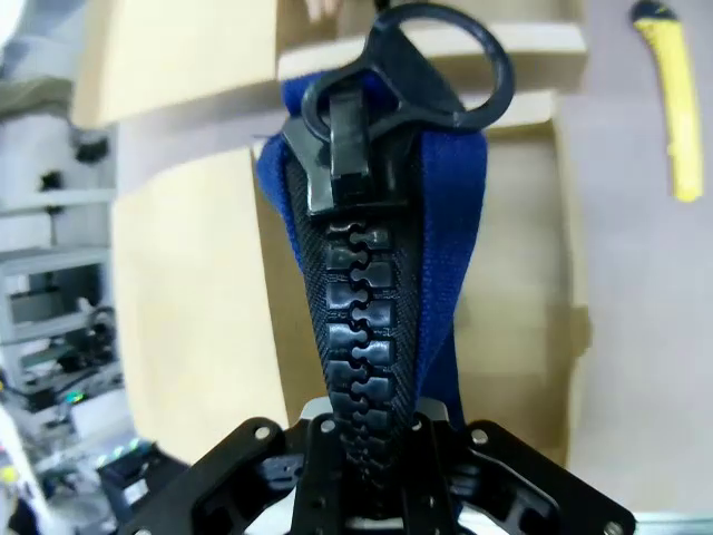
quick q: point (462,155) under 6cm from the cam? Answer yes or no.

No

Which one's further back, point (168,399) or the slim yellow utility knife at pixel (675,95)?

Point (168,399) is more distant.

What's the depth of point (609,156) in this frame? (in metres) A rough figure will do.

Somewhere near 0.23m.

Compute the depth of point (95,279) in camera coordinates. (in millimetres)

Estimated at 1672mm.

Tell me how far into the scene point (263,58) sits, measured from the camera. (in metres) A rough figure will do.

0.23m or so.

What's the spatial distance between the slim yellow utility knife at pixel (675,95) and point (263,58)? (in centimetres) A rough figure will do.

Estimated: 28cm.

